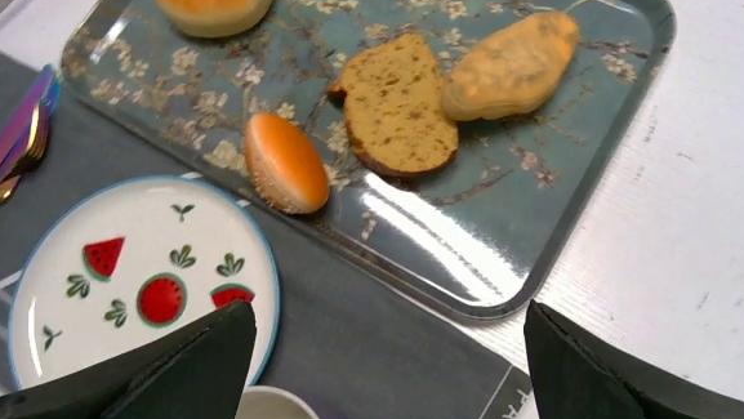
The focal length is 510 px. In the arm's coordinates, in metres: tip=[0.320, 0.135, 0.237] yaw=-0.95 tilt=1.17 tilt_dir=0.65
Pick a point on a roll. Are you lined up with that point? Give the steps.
Roll: at (512, 63)
Where the gripper would land if lowered vertically: (423, 366)
Error right in the image ~ 0.066 m
Error up in the image ~ 0.207 m
Image right, in the arm's axes = (cos(yaw), sin(yaw)) = (cos(-0.95), sin(-0.95)) = (0.582, -0.813)
Image up, in the arm's axes = (-sin(yaw), cos(yaw)) = (0.813, 0.582)
Move = error right * image right + error up * image up = 0.066 * (0.582, -0.813) + 0.207 * (0.813, 0.582) = (0.207, 0.067) m
New position = tip + move = (0.320, 0.135) + (0.207, 0.067) = (0.527, 0.202) m
Length of the move = sqrt(0.207**2 + 0.067**2) = 0.218 m
Lined up (within 0.02 m)? 0.218 >= 0.02, so no
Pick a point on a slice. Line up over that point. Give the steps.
Slice: at (393, 106)
Where the gripper would land if lowered vertically: (423, 366)
Error right in the image ~ -0.021 m
Error up in the image ~ 0.189 m
Image right, in the arm's axes = (cos(yaw), sin(yaw)) = (cos(-0.95), sin(-0.95)) = (0.582, -0.813)
Image up, in the arm's axes = (-sin(yaw), cos(yaw)) = (0.813, 0.582)
Move = error right * image right + error up * image up = -0.021 * (0.582, -0.813) + 0.189 * (0.813, 0.582) = (0.141, 0.127) m
New position = tip + move = (0.320, 0.135) + (0.141, 0.127) = (0.461, 0.262) m
Length of the move = sqrt(0.141**2 + 0.127**2) = 0.190 m
Lined up to begin with (within 0.02 m)? 0.190 >= 0.02, so no
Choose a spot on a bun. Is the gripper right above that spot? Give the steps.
Bun: at (286, 163)
Where the gripper would land if lowered vertically: (423, 366)
Error right in the image ~ -0.093 m
Error up in the image ~ 0.135 m
Image right, in the arm's axes = (cos(yaw), sin(yaw)) = (cos(-0.95), sin(-0.95)) = (0.582, -0.813)
Image up, in the arm's axes = (-sin(yaw), cos(yaw)) = (0.813, 0.582)
Move = error right * image right + error up * image up = -0.093 * (0.582, -0.813) + 0.135 * (0.813, 0.582) = (0.056, 0.154) m
New position = tip + move = (0.320, 0.135) + (0.056, 0.154) = (0.376, 0.289) m
Length of the move = sqrt(0.056**2 + 0.154**2) = 0.164 m
Lined up (within 0.02 m)? 0.164 >= 0.02, so no
